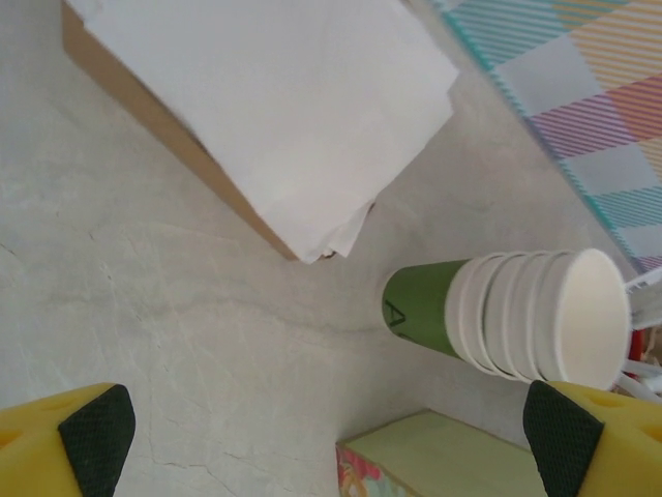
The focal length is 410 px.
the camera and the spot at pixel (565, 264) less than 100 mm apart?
no
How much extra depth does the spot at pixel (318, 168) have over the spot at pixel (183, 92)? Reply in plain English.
45 mm.
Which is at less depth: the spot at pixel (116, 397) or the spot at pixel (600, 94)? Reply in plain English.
That's the spot at pixel (116, 397).
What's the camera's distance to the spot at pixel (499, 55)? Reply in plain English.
The depth is 467 mm.
